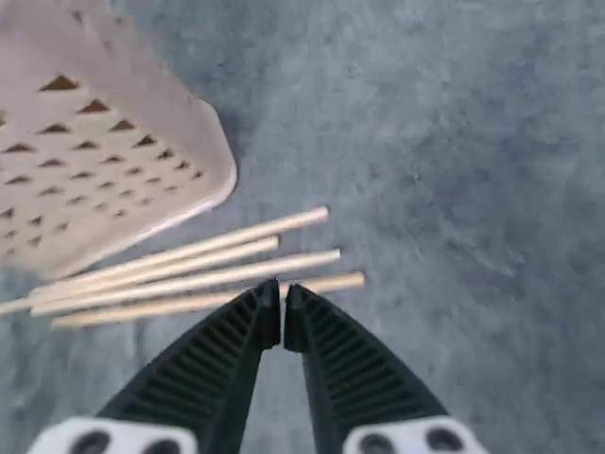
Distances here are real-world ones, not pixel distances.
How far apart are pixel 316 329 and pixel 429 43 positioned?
205mm

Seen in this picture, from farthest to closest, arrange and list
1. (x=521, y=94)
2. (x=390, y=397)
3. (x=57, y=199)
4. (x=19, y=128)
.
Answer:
(x=521, y=94) → (x=57, y=199) → (x=19, y=128) → (x=390, y=397)

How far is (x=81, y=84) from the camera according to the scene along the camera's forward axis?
0.452ft

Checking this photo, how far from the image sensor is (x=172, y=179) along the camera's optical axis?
0.213 metres

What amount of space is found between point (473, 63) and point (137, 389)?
235mm

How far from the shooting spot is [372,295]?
22.7cm

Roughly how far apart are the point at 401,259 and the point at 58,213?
0.556 ft

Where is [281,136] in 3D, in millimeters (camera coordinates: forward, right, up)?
(258, -19, 55)

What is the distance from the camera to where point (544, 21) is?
0.777 ft

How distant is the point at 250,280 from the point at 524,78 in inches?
7.38

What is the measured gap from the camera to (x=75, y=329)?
26.1 centimetres

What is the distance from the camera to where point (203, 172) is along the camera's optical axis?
22.5 cm

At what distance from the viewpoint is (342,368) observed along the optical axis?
95mm

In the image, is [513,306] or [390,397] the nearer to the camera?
[390,397]

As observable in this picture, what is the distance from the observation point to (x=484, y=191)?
0.225 meters

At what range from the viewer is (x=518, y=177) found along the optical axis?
22.3 centimetres

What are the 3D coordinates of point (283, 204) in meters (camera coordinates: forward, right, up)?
(0.248, -0.017, 0.013)

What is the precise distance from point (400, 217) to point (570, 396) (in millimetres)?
115

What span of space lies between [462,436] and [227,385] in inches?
1.84

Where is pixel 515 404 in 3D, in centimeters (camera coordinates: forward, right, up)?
(20.1, 9.6, -8.3)

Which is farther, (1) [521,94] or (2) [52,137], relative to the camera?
(1) [521,94]

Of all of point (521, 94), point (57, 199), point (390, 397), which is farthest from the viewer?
point (521, 94)

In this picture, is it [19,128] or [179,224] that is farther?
[179,224]
